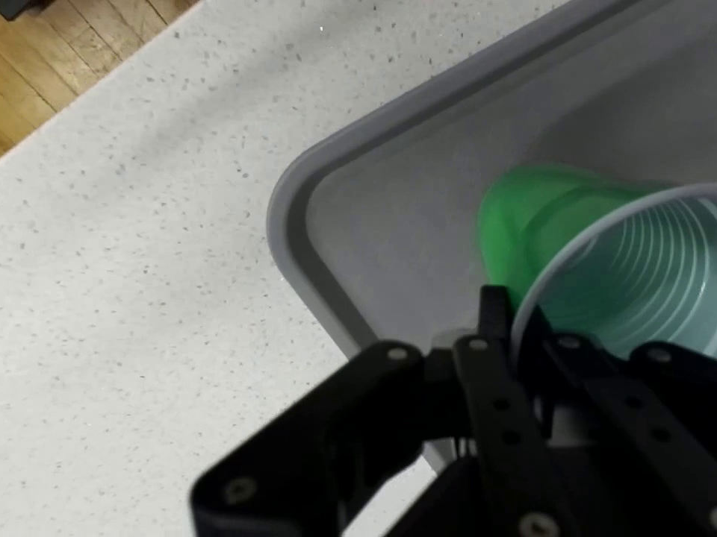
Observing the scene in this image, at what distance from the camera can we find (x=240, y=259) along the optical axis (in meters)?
0.334

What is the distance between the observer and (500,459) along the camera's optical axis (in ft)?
0.270

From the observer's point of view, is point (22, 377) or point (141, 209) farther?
point (22, 377)

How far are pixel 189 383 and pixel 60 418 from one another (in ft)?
0.301

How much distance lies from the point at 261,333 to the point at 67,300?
11.5 centimetres

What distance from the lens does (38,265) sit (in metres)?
0.331

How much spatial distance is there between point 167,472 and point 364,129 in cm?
29.6

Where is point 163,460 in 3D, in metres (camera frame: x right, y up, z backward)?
(-0.141, -0.140, -0.412)

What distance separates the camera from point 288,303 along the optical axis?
35.0 centimetres

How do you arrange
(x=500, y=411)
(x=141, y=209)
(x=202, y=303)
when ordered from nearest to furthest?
(x=500, y=411) → (x=141, y=209) → (x=202, y=303)

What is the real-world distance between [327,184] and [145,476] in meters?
0.269

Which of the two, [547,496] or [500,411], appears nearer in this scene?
[547,496]

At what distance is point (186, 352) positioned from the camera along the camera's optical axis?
1.200 ft

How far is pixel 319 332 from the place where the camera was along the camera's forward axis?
0.362m

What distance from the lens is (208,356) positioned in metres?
0.368

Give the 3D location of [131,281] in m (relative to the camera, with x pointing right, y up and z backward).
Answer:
(-0.135, -0.008, -0.339)

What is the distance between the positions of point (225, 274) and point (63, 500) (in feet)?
0.774

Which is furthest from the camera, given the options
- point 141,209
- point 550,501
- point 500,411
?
point 141,209

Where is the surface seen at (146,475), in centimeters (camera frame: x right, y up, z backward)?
(-15.5, -15.3, -41.8)

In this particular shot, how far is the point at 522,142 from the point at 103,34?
1040mm

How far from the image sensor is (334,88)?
11.26 inches

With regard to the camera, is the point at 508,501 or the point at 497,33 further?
the point at 497,33

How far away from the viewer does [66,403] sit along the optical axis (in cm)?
38.2
